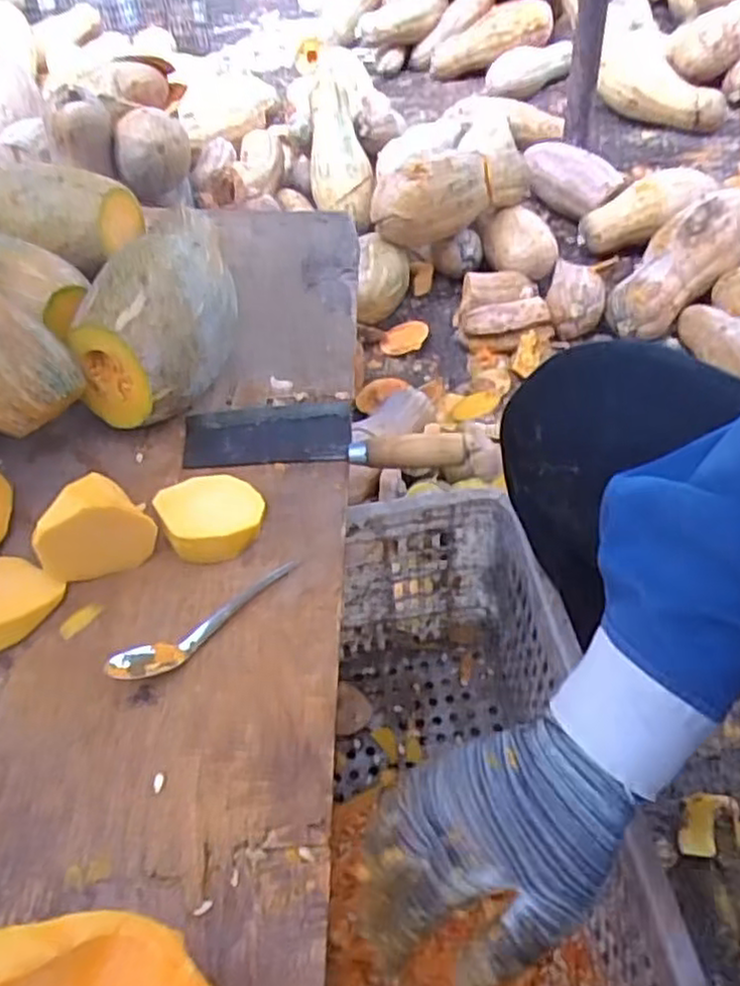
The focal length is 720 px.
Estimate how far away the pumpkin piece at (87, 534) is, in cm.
55.0
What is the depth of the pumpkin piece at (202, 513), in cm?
57.2
